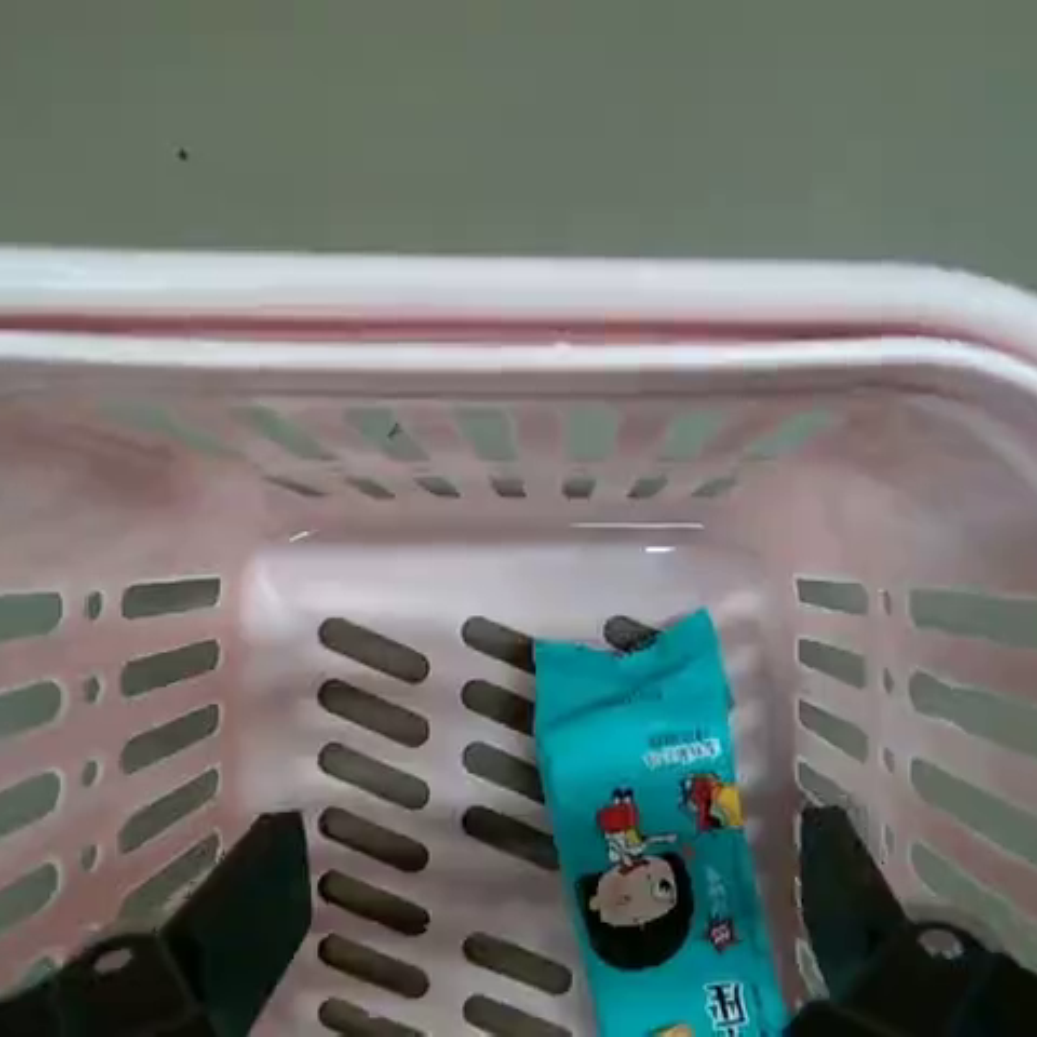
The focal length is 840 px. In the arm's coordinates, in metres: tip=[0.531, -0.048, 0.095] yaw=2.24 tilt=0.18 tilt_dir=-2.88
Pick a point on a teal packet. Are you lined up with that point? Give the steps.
Teal packet: pixel (636, 755)
Spot straight below the gripper: (559, 743)
Error right in the image ≈ 0.020 m
Error up in the image ≈ -0.003 m
Image right, in the arm's axes = (cos(yaw), sin(yaw)) = (cos(2.24), sin(2.24)) = (-0.620, 0.784)
Image up, in the arm's axes = (-sin(yaw), cos(yaw)) = (-0.784, -0.620)
Move = error right × image right + error up × image up = 0.020 × (-0.620, 0.784) + (-0.003) × (-0.784, -0.620) = (-0.010, 0.018) m
New position = tip + move = (0.531, -0.048) + (-0.010, 0.018) = (0.521, -0.030) m
Distance to move = √((-0.010)² + 0.018²) = 0.021 m
Lined up (within 0.02 m)? 0.021 ≥ 0.02, so no
